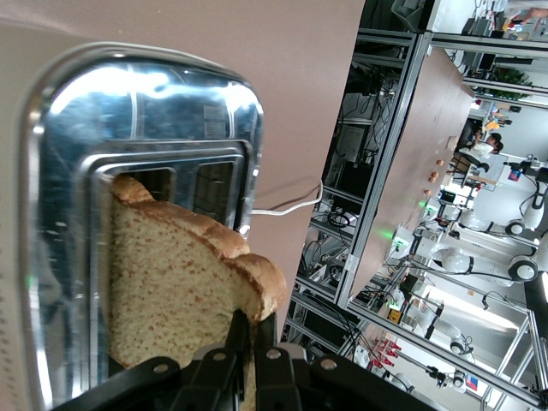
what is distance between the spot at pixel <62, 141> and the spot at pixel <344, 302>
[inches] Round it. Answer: 61
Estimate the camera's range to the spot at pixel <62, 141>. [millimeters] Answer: 127
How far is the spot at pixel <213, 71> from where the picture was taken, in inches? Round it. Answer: 7
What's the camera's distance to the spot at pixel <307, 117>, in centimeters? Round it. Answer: 64
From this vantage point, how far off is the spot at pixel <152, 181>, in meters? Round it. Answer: 0.18
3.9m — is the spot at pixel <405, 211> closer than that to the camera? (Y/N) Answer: Y
